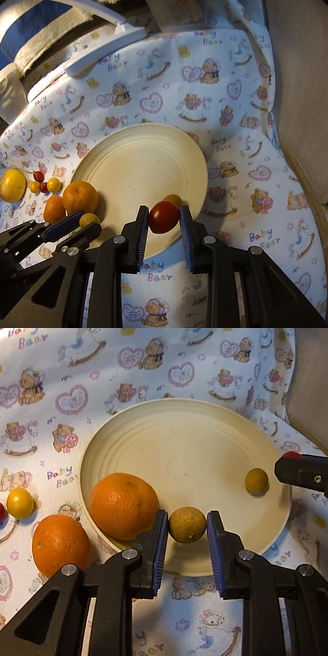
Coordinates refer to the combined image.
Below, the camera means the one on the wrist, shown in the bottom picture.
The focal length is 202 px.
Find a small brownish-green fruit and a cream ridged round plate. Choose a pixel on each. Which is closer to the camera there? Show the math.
Small brownish-green fruit: at (187, 524), depth: about 11.1 cm
Cream ridged round plate: at (192, 448), depth: about 21.2 cm
Compare the depths: 11.1 < 21.2
Answer: small brownish-green fruit
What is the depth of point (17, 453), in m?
0.16
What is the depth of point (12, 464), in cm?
16.2
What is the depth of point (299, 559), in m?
0.15
